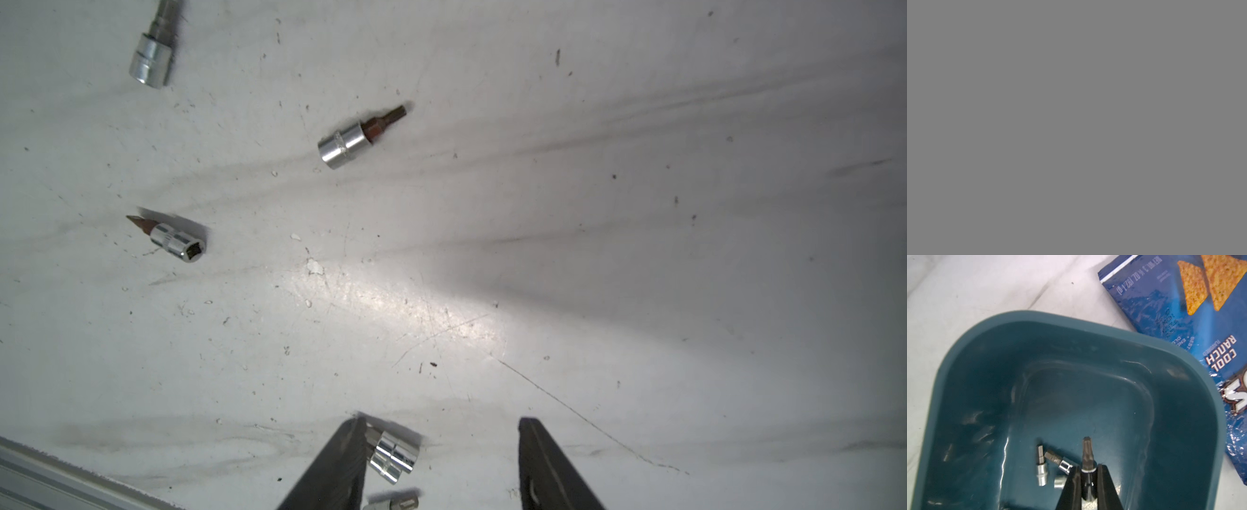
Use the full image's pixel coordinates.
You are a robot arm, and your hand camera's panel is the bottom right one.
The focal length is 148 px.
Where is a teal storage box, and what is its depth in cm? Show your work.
Pixel: (1096, 330)
Edges: (928, 414), (1225, 414)
Size in pixels = 1225 − 928 = 297 px
Actual size ≈ 16.1 cm
Depth = focal length × actual size / size in pixels = 148 × 16.1 / 297 = 8.0 cm
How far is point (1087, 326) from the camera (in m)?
0.080
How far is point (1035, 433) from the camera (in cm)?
13.9
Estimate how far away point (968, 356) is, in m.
0.082
